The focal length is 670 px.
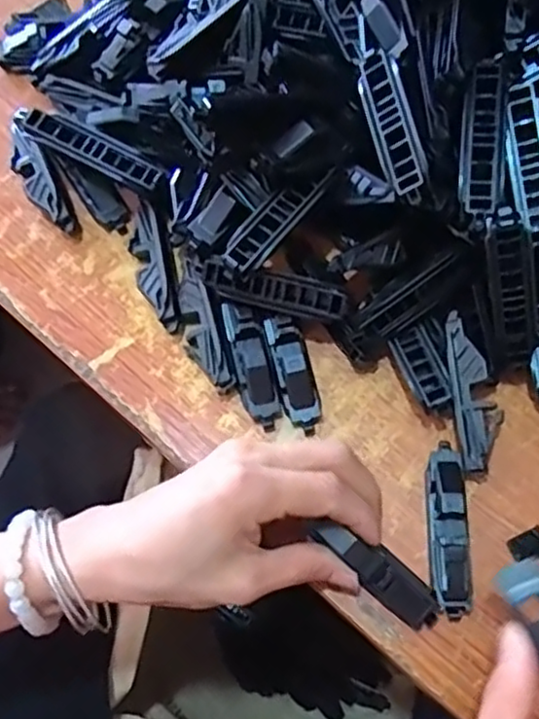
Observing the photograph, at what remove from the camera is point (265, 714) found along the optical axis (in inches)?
26.05

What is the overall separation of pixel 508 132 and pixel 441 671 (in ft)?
0.824

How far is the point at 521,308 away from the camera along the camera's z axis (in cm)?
31.4

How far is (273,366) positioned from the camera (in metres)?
0.344

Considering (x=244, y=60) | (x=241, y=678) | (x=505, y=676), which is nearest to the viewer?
(x=505, y=676)

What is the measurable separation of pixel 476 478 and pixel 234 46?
0.822ft

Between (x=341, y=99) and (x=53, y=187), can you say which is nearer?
(x=341, y=99)

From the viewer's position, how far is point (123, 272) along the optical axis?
377 millimetres

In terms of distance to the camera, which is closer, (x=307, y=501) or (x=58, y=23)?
(x=307, y=501)

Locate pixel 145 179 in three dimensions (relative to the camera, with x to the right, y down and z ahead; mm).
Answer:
(-65, -94, 365)

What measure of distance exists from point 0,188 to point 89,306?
91mm

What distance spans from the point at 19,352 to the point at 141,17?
0.603 m

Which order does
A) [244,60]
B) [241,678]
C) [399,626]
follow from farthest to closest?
[241,678], [244,60], [399,626]

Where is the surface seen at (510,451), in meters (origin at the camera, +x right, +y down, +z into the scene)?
(0.123, 0.047, 0.337)

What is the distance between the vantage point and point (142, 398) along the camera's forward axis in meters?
0.352

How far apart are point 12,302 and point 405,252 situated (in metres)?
0.212

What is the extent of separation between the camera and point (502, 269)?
307mm

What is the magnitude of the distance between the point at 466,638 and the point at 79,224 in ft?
0.974

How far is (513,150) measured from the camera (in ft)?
1.025

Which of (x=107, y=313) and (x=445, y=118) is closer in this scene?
(x=445, y=118)

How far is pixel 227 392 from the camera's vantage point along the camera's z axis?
1.129ft

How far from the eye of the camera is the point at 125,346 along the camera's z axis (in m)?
0.363

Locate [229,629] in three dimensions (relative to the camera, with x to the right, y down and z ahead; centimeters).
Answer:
(-4.4, 29.2, 71.1)
